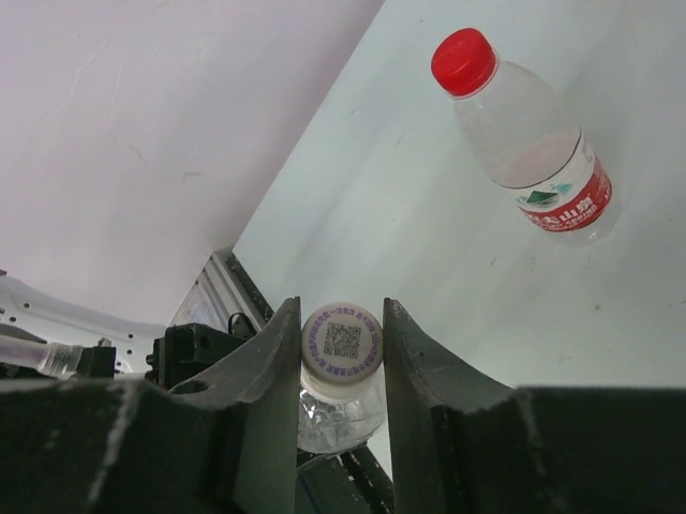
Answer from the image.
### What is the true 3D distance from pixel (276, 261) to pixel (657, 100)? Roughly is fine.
527 millimetres

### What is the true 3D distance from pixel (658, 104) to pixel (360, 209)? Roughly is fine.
346 millimetres

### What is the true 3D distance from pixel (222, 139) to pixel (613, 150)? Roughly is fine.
615 millimetres

